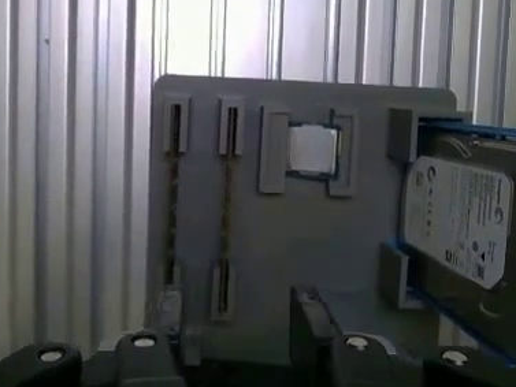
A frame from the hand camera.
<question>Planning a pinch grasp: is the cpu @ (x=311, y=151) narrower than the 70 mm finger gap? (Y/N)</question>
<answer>Y</answer>
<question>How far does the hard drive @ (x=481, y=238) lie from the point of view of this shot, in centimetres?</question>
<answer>27.0 cm</answer>
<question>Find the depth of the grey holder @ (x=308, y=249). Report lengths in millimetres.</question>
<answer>370 mm</answer>
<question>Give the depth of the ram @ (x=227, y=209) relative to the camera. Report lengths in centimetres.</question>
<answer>36.5 cm</answer>
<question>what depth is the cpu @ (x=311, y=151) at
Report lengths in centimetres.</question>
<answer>35.8 cm</answer>
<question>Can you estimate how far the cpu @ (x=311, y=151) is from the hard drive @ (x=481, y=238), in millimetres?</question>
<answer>118 mm</answer>
